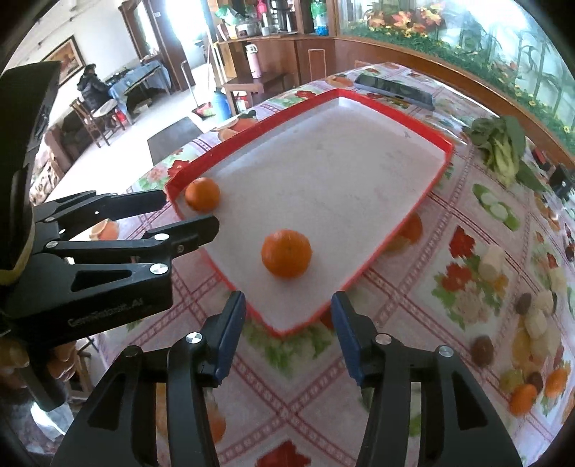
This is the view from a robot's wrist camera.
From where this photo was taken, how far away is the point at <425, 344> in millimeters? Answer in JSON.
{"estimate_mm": 131}
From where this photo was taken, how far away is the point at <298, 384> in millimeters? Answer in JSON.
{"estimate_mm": 131}
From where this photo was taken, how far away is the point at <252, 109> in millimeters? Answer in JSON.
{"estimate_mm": 309}
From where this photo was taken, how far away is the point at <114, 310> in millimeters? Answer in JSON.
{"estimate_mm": 61}
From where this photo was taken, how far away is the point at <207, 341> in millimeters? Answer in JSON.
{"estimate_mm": 76}
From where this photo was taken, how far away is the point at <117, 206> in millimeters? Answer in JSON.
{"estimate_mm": 129}
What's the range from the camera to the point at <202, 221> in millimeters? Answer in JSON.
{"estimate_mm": 125}
